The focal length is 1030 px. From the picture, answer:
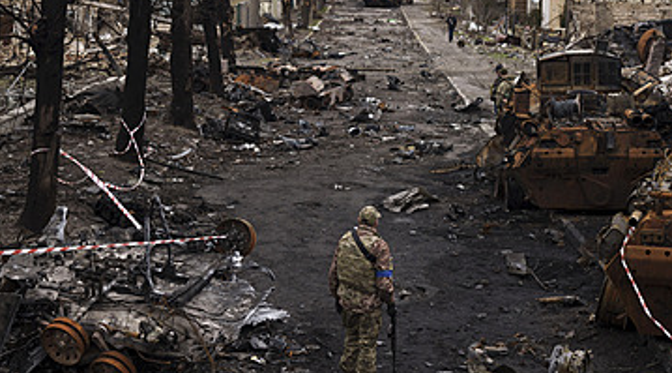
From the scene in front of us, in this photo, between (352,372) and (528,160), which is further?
(528,160)

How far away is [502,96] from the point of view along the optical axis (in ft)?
65.1

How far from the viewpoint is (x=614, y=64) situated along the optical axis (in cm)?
1838

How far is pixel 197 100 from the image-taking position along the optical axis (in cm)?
2634

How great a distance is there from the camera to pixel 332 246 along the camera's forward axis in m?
13.9

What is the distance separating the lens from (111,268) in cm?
905

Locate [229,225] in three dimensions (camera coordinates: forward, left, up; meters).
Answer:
(10.44, 1.07, -0.39)

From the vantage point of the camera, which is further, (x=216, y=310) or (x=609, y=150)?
(x=609, y=150)

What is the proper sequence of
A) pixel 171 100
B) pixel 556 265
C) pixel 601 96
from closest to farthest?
pixel 556 265
pixel 601 96
pixel 171 100

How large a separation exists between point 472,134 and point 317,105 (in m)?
5.23

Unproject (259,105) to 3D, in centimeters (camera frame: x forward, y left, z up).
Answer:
(2572, 192, 201)

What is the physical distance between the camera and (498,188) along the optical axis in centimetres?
1681

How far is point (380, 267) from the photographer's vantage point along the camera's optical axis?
338 inches

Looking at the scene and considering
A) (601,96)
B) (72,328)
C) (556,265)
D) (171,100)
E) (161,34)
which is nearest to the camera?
(72,328)

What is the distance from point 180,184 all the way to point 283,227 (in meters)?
3.16

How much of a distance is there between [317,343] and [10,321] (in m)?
2.99

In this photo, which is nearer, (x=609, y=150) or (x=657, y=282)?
(x=657, y=282)

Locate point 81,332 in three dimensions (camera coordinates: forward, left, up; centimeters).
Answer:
(804, 197, -113)

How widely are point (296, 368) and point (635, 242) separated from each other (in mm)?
3227

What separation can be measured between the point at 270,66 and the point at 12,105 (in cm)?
1474

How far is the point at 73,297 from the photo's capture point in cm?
856

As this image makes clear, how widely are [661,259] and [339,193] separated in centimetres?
884

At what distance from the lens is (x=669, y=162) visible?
459 inches
